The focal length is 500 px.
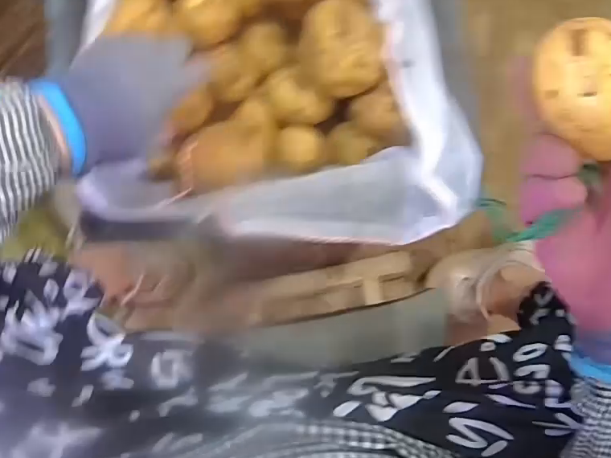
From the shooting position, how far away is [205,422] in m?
0.353

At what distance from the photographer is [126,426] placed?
327mm

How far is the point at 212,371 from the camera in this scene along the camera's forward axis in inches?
16.53

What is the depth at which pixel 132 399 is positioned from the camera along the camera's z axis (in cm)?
34.6

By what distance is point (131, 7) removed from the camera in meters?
0.399

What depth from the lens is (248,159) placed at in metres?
0.460

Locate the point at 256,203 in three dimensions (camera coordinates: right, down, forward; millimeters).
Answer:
(-36, -19, 364)

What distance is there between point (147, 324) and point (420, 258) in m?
0.441

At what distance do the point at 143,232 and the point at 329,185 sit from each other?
0.153 meters

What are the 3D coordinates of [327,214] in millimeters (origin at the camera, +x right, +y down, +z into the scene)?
(15, -10, 355)

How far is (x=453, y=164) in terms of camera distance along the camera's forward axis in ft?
1.132

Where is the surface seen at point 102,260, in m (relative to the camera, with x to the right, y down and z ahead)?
(-0.235, 0.040, 0.544)

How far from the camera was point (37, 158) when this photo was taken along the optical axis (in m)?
0.237

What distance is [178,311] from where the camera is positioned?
741mm

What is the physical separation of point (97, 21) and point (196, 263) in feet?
1.263
